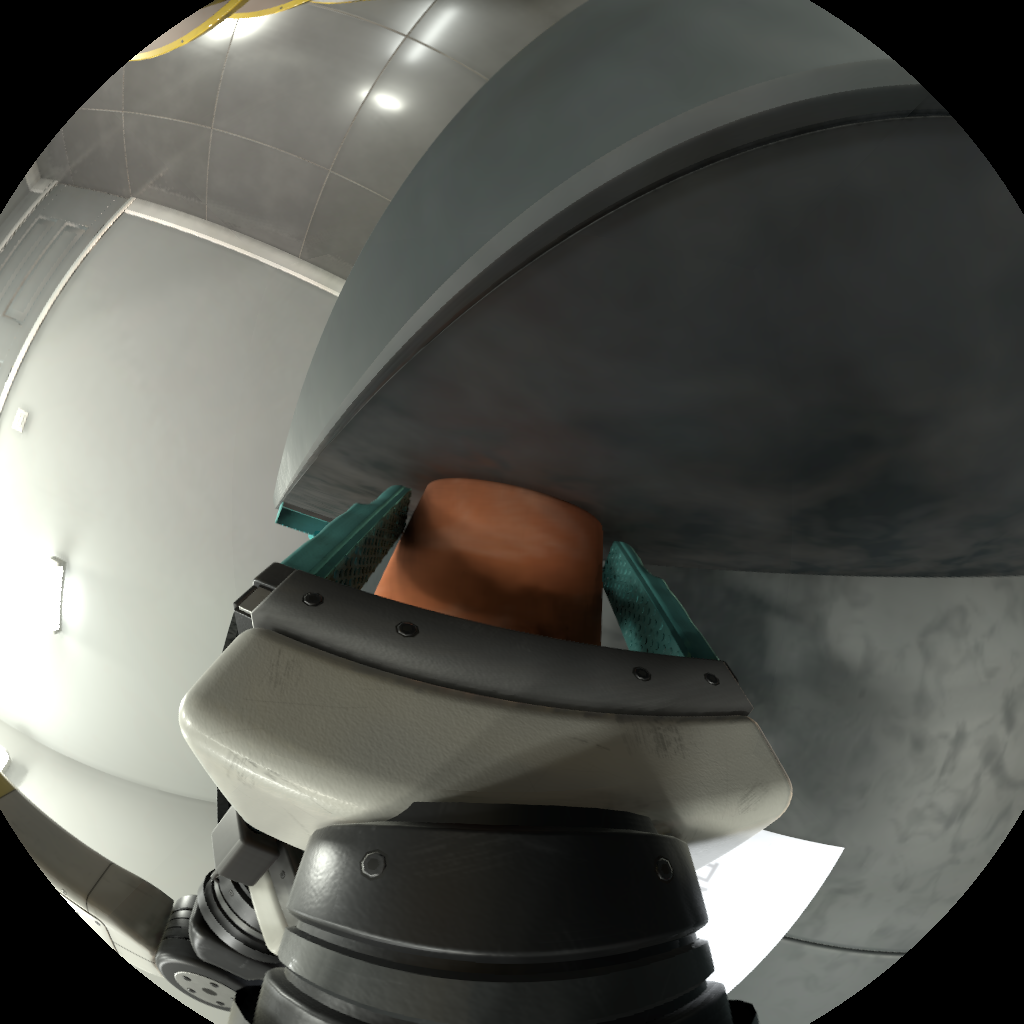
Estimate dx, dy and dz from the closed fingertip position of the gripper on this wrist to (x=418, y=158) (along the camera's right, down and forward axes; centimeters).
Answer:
(-30.0, -115.2, 53.1)

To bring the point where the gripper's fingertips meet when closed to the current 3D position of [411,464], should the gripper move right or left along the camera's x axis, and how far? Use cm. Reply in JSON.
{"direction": "left", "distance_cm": 4.4}

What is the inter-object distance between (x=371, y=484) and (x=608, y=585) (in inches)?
6.34

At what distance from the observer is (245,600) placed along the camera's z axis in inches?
2.63

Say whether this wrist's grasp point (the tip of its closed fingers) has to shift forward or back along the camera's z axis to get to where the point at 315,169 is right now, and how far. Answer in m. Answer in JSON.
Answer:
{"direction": "forward", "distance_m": 0.530}

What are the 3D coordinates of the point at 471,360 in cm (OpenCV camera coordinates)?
(-0.8, -3.2, 6.9)

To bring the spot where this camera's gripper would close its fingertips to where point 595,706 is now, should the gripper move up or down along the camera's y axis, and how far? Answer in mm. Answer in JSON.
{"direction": "down", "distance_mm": 24}

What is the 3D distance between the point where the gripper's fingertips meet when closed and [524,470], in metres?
0.06

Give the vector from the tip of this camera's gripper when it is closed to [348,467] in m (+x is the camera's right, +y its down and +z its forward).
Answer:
(-0.094, -0.038, 0.006)

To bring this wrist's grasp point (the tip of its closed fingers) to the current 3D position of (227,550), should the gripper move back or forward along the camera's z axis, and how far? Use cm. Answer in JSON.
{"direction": "forward", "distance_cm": 90.0}

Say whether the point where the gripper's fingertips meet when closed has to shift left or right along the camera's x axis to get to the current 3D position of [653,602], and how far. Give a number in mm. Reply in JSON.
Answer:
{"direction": "right", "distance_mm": 56}

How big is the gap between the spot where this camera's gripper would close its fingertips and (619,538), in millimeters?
69

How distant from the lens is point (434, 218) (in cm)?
4.6

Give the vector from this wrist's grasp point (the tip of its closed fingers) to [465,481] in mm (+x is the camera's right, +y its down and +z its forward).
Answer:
(-19, -26, -30)

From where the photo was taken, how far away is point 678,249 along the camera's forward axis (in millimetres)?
32

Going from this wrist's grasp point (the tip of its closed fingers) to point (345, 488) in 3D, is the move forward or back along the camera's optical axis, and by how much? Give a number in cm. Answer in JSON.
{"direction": "forward", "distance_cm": 8.2}

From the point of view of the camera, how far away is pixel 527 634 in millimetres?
74

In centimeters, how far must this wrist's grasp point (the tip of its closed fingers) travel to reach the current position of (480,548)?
4.8

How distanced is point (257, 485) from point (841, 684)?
1.62 meters

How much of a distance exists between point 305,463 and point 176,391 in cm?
147.5
